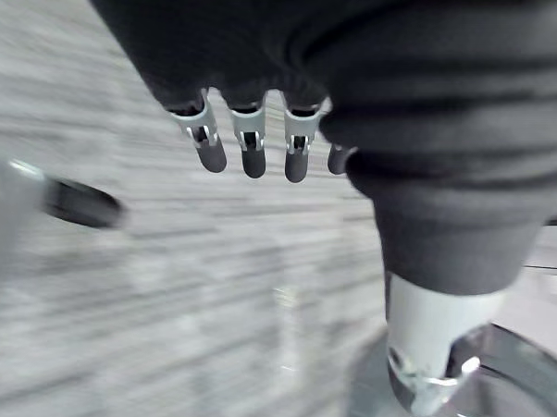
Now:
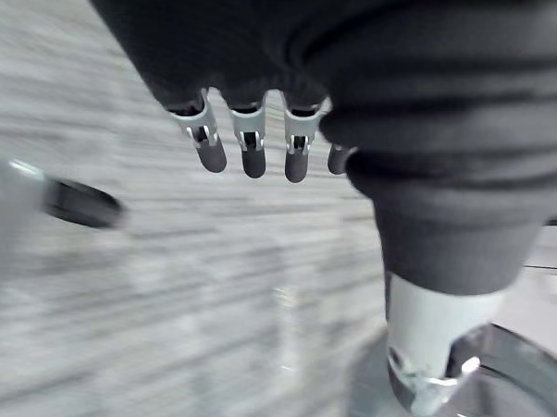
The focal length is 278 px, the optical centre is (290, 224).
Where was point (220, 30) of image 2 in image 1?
on the gripper
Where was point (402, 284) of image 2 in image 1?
on the gripper
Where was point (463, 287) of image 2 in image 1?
on the gripper
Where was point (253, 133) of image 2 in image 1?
on the gripper
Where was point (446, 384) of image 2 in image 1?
on the gripper
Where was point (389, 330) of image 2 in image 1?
on the gripper
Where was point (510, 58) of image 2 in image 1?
on the gripper
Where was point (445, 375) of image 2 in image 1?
on the gripper
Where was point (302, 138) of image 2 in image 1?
on the gripper
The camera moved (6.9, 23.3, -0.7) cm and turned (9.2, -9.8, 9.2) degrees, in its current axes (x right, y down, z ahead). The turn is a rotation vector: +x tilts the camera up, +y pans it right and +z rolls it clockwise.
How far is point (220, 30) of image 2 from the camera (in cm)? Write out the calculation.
In image 1: it moves with the camera, so can't triangulate
Depth ≈ 7.0 cm
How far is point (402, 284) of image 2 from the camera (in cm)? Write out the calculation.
In image 1: it moves with the camera, so can't triangulate
Depth ≈ 7.4 cm
